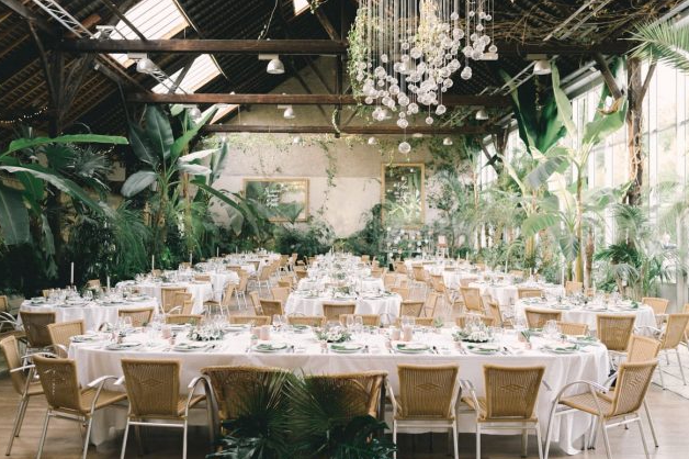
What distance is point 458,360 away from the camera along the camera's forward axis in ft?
14.6

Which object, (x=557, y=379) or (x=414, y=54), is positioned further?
(x=414, y=54)

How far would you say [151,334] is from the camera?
200 inches

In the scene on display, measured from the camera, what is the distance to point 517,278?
10.1 meters

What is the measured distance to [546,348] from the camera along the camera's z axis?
15.3ft

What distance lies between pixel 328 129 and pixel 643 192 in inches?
391

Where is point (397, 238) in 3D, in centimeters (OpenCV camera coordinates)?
(160, 28, 2031)

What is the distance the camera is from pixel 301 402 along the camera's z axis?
394cm

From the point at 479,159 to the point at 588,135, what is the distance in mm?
11660

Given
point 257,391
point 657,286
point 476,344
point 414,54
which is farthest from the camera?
point 657,286

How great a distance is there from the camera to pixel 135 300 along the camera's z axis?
24.8 feet

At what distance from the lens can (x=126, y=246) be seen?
1026 centimetres

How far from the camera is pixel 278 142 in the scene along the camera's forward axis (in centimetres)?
2064

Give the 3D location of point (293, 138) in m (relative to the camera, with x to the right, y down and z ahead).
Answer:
(-1.37, -2.43, 18.05)

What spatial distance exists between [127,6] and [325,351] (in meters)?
7.84

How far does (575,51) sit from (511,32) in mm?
980

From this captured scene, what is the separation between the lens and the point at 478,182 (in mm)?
20261

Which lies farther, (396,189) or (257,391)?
(396,189)

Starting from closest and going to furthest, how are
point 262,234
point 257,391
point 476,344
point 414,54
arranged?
point 257,391 < point 476,344 < point 414,54 < point 262,234

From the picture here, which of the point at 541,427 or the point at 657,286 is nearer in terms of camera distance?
the point at 541,427

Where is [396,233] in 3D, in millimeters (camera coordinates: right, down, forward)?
(1591, 116, 20593)

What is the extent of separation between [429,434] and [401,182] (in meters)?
16.9

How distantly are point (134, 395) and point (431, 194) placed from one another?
1760 centimetres
